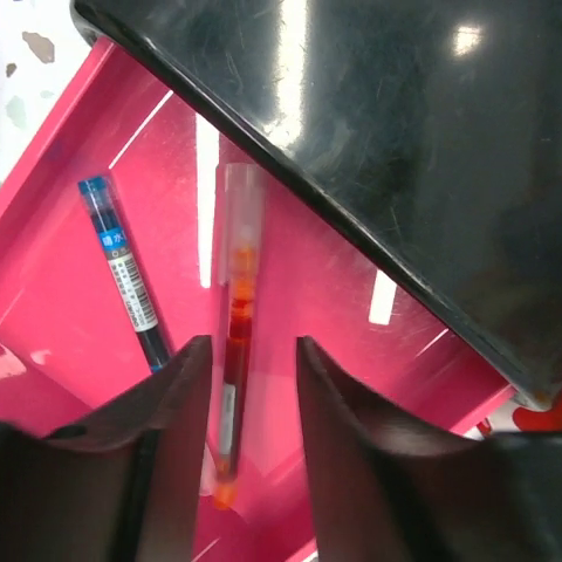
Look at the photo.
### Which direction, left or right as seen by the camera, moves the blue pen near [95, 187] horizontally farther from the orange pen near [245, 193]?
Left

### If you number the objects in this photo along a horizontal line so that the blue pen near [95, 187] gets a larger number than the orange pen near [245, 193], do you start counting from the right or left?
Right

